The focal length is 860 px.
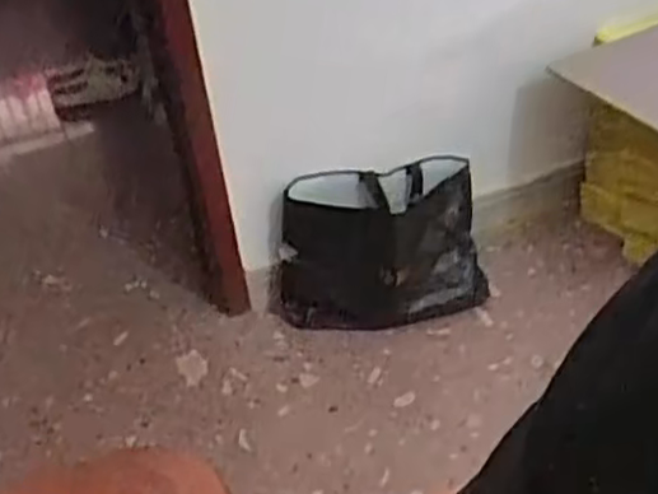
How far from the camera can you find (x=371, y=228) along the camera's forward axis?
1545mm

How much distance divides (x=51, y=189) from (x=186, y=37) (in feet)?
1.66

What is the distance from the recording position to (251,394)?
4.947 feet

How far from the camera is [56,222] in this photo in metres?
1.75

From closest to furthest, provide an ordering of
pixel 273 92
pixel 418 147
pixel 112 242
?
pixel 273 92 < pixel 418 147 < pixel 112 242

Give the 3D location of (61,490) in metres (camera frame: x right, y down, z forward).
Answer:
(-0.153, 0.140, 0.499)

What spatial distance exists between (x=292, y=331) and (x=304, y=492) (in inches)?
14.33

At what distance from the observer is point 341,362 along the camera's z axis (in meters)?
1.55

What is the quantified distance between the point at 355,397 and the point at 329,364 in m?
0.10

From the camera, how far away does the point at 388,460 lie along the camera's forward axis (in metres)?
1.36

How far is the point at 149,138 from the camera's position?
4.810 ft

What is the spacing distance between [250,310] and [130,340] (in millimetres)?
225

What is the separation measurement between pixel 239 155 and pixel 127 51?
2.247ft

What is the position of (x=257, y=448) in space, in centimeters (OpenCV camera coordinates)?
(-11.6, 33.1, 141.2)

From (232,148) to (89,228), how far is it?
0.44 metres

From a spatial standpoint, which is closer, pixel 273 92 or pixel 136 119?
pixel 273 92

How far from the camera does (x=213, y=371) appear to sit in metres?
1.53

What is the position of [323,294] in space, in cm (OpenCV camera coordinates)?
(-0.9, 8.9, 159.2)

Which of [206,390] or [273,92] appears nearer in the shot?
[273,92]

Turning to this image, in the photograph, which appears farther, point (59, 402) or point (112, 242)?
point (112, 242)

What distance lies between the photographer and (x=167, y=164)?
4.921 feet

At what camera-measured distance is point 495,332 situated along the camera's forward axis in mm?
1592

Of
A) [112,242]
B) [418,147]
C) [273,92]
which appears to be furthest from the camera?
[112,242]
